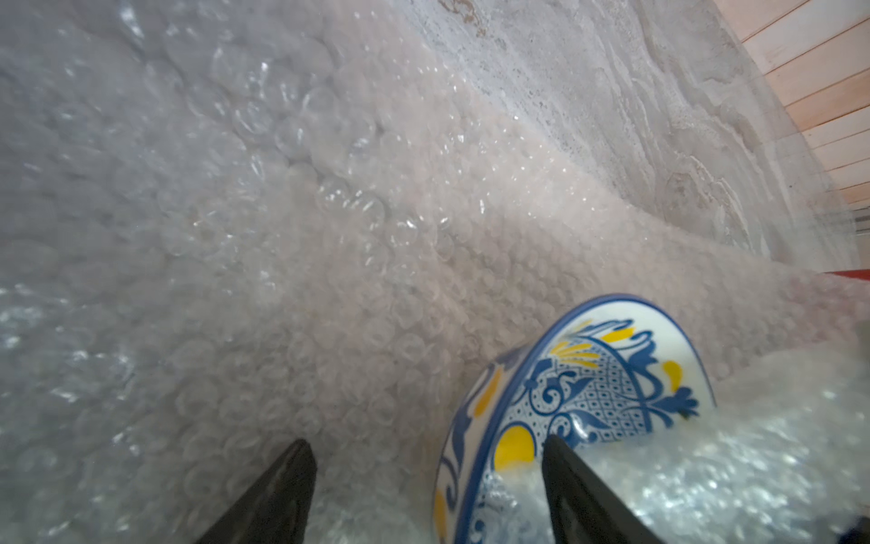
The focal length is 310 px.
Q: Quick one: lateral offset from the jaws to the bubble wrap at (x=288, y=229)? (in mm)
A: Around 47 millimeters left.
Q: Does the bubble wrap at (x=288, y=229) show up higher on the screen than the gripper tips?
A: Yes.
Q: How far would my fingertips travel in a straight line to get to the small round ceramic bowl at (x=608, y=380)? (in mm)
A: approx 81 millimeters
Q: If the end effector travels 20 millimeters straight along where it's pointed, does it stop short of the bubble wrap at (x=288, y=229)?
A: yes
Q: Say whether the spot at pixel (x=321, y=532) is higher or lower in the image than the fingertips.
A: In the image, the spot at pixel (x=321, y=532) appears lower than the fingertips.
